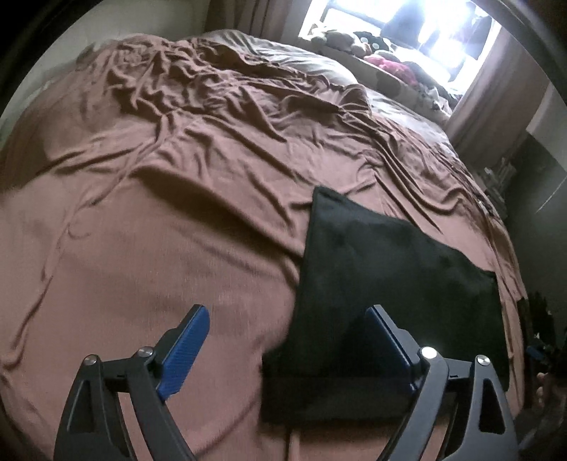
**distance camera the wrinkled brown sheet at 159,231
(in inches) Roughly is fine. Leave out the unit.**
8

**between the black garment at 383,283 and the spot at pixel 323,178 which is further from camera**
spot at pixel 323,178

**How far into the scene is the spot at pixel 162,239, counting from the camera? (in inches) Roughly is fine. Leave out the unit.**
8

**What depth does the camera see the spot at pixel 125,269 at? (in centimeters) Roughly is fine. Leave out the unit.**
16

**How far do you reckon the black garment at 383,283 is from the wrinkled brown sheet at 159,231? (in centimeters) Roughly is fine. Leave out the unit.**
25

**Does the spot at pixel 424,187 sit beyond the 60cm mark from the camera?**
No

